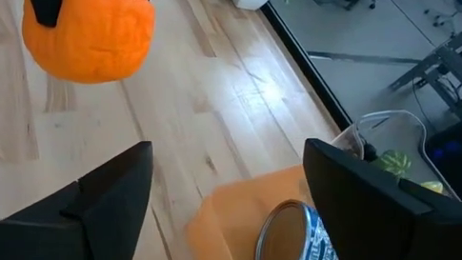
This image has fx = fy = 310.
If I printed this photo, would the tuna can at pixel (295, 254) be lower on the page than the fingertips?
Yes
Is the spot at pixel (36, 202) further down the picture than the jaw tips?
Yes
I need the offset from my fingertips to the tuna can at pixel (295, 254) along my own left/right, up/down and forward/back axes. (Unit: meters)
Right 0.063 m / down 0.151 m / forward 0.099 m
